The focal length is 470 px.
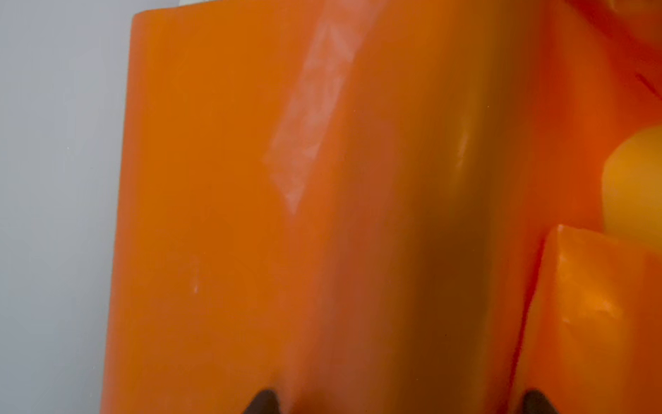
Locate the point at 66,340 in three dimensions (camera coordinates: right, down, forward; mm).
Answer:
(-194, 90, 407)

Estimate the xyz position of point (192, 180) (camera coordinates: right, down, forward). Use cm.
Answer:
(-3.6, -0.7, 13.5)

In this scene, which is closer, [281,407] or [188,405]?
[281,407]

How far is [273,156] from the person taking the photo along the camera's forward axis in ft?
0.363

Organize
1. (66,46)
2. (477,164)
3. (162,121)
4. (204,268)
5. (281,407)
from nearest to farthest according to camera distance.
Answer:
(477,164)
(281,407)
(204,268)
(162,121)
(66,46)

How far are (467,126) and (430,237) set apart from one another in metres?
0.017

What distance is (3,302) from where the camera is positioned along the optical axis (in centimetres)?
38.0

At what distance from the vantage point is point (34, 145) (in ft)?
1.199

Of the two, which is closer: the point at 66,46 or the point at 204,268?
the point at 204,268

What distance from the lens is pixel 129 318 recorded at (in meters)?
0.155

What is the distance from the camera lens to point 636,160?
0.109m

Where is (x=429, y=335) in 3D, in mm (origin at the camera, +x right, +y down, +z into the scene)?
(15, 18, 73)

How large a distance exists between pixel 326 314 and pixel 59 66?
34.9cm

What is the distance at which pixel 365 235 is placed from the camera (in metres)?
0.080

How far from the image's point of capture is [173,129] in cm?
14.4

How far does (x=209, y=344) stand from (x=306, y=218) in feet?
0.146

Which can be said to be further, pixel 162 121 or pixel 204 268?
pixel 162 121

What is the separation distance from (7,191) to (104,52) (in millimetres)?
110

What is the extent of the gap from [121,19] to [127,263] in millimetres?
274

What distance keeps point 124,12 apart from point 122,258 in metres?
0.271

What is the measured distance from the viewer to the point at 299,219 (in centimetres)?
10.2

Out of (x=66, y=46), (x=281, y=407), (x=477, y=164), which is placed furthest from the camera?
(x=66, y=46)

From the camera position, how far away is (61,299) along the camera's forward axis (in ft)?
1.310
